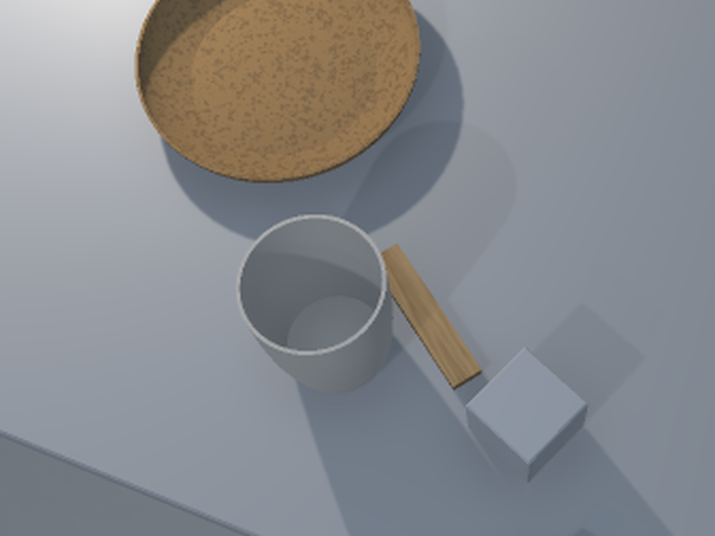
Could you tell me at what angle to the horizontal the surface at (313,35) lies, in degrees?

0

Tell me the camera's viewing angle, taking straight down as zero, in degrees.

24

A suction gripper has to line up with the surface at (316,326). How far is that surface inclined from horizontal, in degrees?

0

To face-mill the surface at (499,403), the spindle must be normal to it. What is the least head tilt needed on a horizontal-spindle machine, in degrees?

90

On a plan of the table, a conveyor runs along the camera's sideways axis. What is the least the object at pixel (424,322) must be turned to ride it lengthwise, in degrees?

60

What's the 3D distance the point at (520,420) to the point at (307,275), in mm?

175

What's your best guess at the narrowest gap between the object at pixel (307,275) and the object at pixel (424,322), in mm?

13

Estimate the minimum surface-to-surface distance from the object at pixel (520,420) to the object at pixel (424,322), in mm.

20

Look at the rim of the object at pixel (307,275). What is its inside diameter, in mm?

85

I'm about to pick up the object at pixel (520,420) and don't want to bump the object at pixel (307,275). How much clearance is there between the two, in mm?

64

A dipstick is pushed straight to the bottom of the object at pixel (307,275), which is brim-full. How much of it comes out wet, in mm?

104

